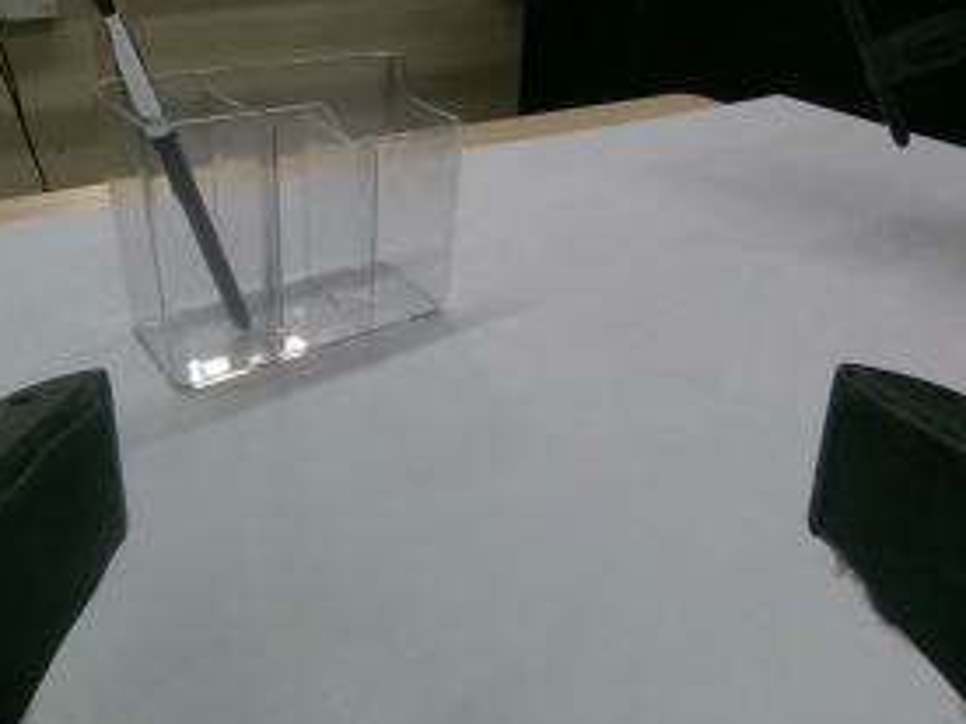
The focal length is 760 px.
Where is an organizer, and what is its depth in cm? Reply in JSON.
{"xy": [323, 155], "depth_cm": 26.6}
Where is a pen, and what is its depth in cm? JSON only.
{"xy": [131, 68], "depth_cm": 21.8}
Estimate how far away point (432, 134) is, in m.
0.290
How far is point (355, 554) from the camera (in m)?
0.224
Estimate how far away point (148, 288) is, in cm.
27.7
